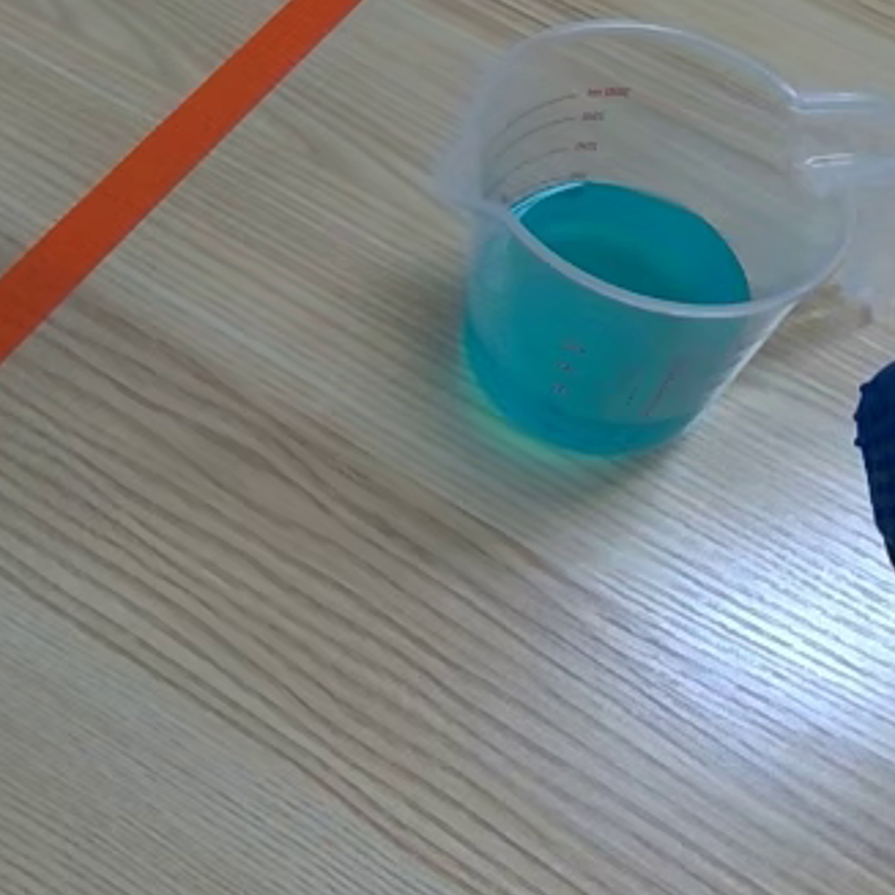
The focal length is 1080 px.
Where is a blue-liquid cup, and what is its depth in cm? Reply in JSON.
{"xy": [600, 305], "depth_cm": 24.1}
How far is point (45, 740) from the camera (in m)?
0.26
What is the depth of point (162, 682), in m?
0.27
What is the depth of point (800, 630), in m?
0.30
